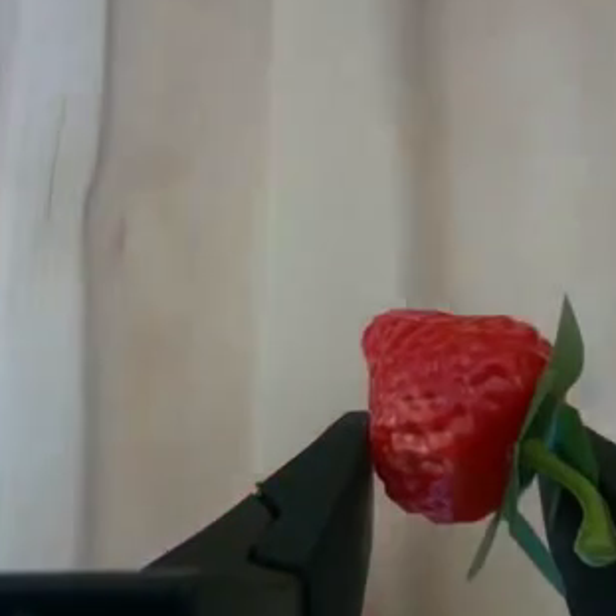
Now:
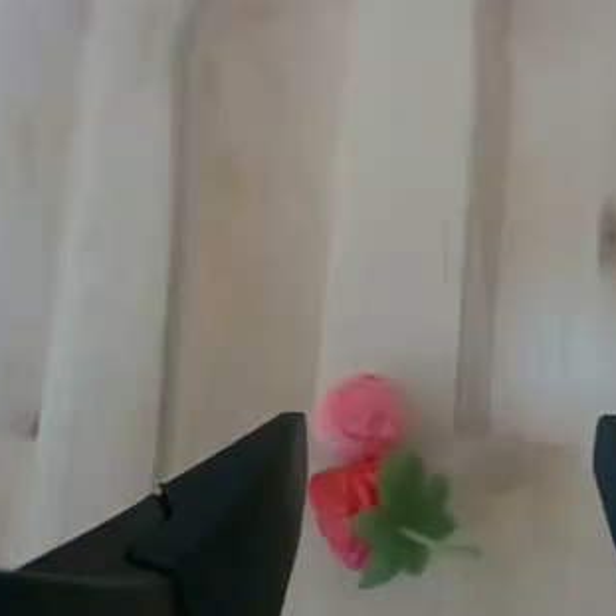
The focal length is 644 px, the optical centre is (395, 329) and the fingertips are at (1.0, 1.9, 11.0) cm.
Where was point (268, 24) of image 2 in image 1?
[181, 181]
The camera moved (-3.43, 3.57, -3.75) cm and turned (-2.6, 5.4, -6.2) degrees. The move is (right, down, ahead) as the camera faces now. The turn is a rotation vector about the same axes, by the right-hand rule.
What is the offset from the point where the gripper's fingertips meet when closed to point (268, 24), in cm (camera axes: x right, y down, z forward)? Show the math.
In image 1: (181, 181)
Lens distortion: small
Corrected for the turn = (181, 181) rotated by (2.6, -5.4, 6.2) degrees = (128, 117)
Shift in x = 128 - 268 = -140 px
Pixels from centre = 128 - 395 = -267 px
Depth = (focal length · move right - pixels from centre · move ahead) / shift = (644 · (-3.43) - (-267) · (-3.75)) / (-140) = (-2208.92 - 1001.25) / (-140) = -3210.17 / (-140) = 22.9 cm
Right of the camera = (x - centre x) · depth / focal length = (268 - 395) · 22.9 / 644 = -4.5 cm
Down from the camera = (y - centre y) · depth / focal length = (24 - 329) · 22.9 / 644 = -10.8 cm
From the fingertips = (right, down, depth) - fingertips = (-4.5, -10.8, 22.9) - (1.0, 1.9, 11.0) = (-5.5, -12.7, 11.9) cm
If I closed now, would that point be between the fingertips? no
